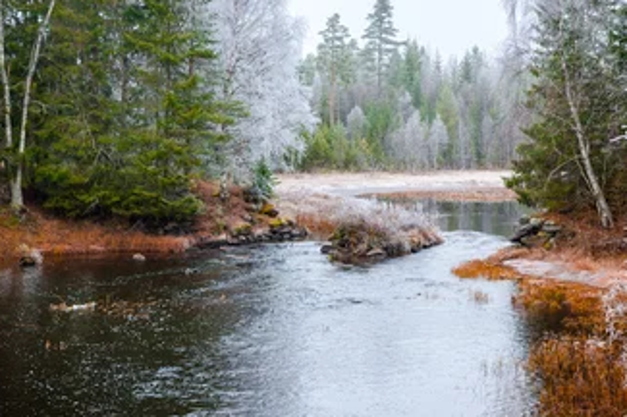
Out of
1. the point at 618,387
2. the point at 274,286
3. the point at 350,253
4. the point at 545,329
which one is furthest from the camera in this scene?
the point at 350,253

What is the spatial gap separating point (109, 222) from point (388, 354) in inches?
700

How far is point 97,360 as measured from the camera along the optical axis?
41.1 ft

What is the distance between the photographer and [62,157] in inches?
1076

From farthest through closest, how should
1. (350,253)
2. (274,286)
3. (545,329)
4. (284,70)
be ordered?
(284,70), (350,253), (274,286), (545,329)

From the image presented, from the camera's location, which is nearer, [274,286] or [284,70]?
[274,286]

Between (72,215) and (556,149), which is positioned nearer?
(556,149)

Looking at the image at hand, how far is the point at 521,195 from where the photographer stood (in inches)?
914

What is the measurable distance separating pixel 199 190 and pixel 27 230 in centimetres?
727

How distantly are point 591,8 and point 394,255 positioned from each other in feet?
35.2

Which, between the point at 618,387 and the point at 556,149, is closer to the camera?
the point at 618,387

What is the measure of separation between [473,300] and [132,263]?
1175 centimetres

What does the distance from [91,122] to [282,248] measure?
30.1ft

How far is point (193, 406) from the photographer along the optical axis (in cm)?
1034

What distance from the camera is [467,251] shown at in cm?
2547

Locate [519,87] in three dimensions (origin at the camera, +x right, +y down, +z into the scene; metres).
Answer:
(8.19, -4.79, 26.35)

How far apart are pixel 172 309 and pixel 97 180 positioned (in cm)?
1266

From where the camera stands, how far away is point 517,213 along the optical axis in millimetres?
40701

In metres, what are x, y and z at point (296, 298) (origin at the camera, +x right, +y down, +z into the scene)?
(-0.43, 2.29, 17.78)

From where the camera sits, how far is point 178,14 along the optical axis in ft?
87.9

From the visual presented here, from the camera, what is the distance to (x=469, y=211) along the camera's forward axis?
43.1 meters

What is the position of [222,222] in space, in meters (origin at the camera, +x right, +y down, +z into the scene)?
(-3.71, 0.56, 28.47)

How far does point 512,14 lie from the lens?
2141cm
